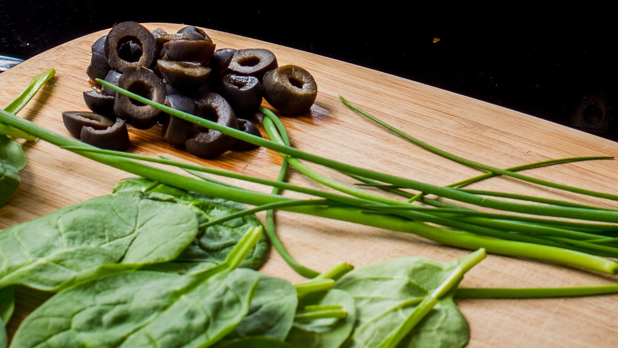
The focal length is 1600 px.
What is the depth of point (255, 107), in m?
0.433
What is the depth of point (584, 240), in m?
0.394
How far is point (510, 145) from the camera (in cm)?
42.7
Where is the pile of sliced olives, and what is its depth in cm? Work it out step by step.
Location: (183, 89)
Opposite edges: (84, 91), (316, 89)
Span in the image = √((316 − 84)² + (91 − 89)²) = 232 px
Real span ≈ 6.3 cm
Distance from the camera = focal length × real span / span in the image = 1600 × 6.3 / 232 = 43.4 cm
